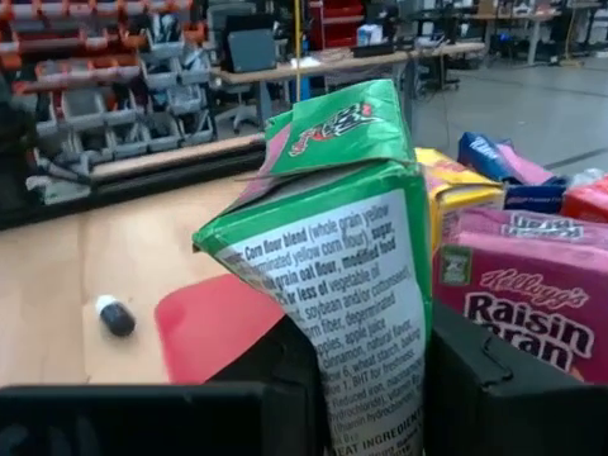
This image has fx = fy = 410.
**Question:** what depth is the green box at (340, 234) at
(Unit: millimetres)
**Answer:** About 66 mm

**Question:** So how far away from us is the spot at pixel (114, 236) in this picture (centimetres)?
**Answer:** About 45.8 cm

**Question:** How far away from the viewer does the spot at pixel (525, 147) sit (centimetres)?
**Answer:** About 297.5 cm

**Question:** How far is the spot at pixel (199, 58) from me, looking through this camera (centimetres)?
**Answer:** About 197.8 cm

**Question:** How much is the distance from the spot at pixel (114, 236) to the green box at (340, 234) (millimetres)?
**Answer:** About 446 mm

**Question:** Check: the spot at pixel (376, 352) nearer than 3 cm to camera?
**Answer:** No

